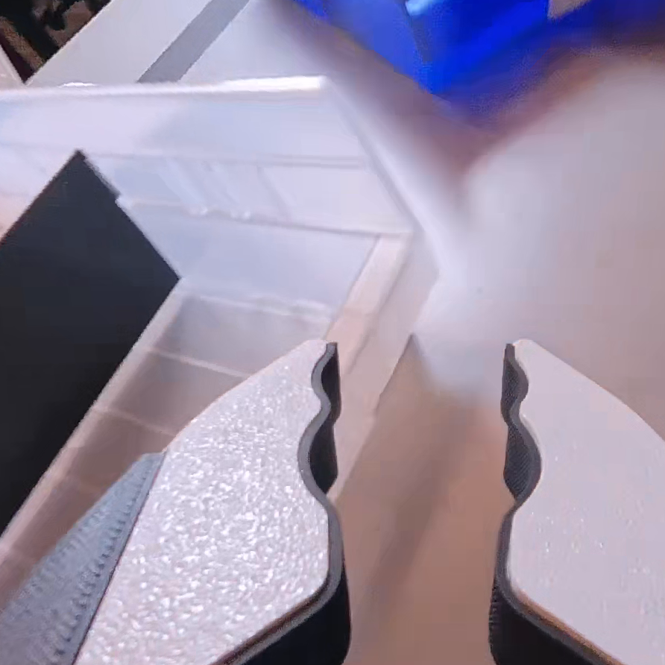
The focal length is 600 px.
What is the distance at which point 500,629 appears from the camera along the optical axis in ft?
0.23

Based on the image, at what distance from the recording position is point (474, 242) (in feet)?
0.86

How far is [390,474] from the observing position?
21.3 centimetres

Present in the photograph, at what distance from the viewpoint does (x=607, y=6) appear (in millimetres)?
320

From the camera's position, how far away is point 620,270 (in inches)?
8.71

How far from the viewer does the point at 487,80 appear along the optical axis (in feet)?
1.07

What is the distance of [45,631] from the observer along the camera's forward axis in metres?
0.07

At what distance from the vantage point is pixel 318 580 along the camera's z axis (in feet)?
0.23

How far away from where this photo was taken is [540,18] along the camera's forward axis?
0.32 meters
